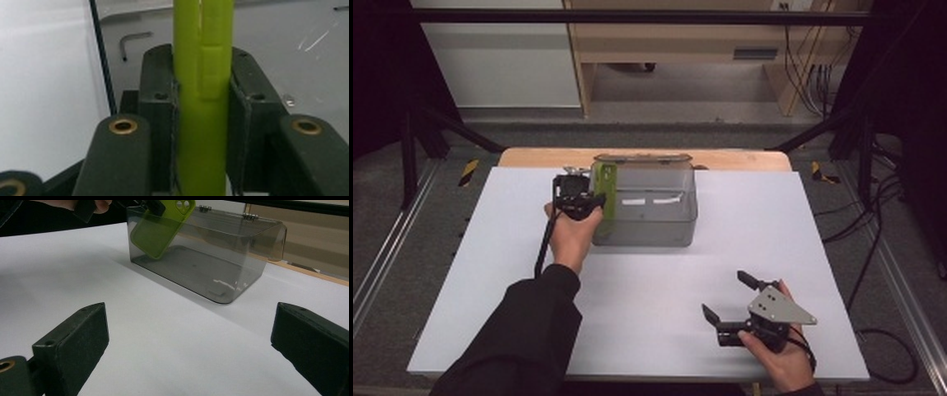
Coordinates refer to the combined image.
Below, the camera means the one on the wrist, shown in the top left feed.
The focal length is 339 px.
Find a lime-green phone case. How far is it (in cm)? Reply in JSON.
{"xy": [204, 0], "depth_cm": 8.5}
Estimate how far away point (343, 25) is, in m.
0.25
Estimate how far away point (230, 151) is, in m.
0.09
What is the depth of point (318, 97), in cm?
21.4
